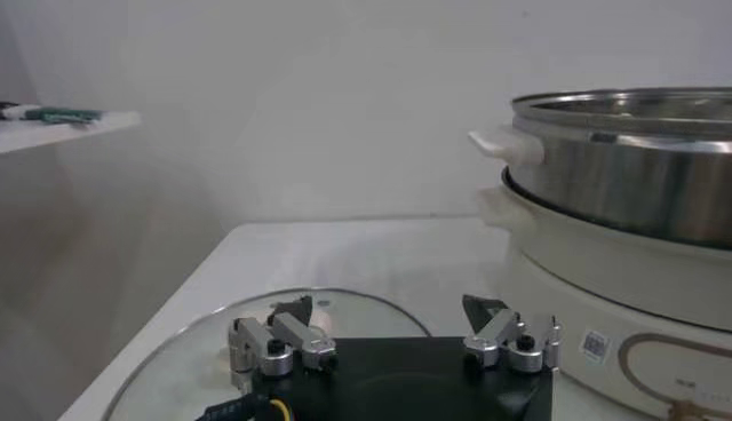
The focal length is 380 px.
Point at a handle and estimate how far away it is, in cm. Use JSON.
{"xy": [507, 215], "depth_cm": 31.7}
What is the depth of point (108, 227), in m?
0.70
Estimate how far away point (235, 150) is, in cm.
64.6
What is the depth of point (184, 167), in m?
0.66
